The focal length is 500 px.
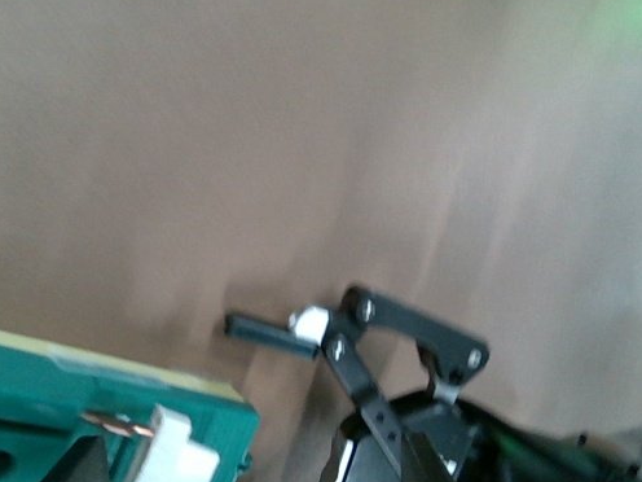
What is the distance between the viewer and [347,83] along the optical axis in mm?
227

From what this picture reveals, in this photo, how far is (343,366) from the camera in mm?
202

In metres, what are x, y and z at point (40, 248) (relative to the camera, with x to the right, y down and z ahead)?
(-0.096, 0.002, 0.165)

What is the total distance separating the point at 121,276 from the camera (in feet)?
0.598

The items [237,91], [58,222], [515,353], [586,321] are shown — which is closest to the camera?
[58,222]

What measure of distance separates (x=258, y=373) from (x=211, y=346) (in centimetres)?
2.8

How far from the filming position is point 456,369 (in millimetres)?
218

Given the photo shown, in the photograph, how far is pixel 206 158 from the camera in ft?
0.638

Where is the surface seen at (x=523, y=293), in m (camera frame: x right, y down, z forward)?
(0.131, 0.034, 0.332)

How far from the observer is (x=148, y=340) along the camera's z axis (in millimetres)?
192

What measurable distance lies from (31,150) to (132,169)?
33 millimetres

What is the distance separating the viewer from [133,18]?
0.171 m

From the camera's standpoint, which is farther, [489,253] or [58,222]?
[489,253]

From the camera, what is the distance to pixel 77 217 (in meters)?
0.170

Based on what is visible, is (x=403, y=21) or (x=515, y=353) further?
(x=515, y=353)

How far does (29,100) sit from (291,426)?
179 millimetres

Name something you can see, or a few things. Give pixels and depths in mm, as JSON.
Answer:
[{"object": "switch", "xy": [14, 426], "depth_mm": 128}]

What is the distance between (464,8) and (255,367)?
0.671 feet
